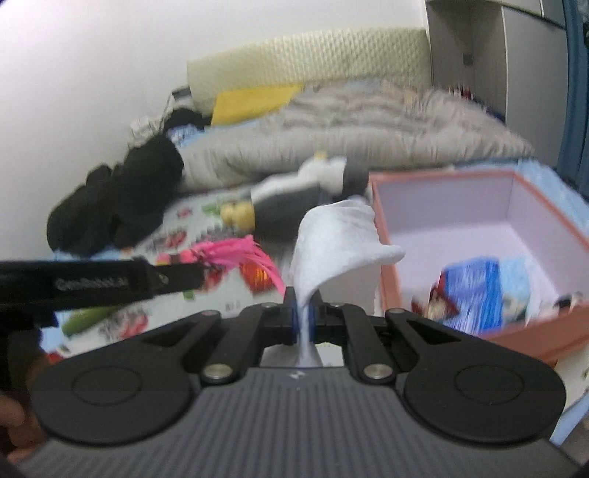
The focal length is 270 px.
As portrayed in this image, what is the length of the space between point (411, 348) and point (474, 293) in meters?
0.315

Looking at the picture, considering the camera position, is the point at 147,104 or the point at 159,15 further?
the point at 147,104

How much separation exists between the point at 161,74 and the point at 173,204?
1726 millimetres

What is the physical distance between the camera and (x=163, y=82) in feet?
6.027

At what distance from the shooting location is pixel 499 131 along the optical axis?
2.535ft

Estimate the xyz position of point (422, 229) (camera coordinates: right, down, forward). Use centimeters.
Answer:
(24.5, 0.5, 50.2)

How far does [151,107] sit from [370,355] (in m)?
2.516

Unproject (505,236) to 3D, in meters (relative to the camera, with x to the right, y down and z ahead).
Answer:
(0.410, 0.017, 0.429)

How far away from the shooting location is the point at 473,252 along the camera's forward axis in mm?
422

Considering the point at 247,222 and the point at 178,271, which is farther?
the point at 247,222

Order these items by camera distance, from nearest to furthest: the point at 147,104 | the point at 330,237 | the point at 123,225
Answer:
the point at 330,237
the point at 123,225
the point at 147,104

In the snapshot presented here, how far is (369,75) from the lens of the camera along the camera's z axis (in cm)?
167.6

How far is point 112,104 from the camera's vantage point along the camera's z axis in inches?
58.80

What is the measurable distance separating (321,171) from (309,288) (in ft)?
1.465

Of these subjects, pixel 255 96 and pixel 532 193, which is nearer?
pixel 532 193

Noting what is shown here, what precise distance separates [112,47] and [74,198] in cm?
158.8

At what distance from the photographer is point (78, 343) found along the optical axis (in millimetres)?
365

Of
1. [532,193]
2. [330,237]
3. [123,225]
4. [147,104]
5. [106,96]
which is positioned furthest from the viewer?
[147,104]

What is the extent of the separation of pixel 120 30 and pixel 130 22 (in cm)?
16.4

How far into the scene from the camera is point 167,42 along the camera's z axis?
164.5 centimetres

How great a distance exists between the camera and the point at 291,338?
0.094m

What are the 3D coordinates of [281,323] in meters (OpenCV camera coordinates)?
(-0.006, 0.034, 0.094)

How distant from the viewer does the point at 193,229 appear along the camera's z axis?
0.643 m
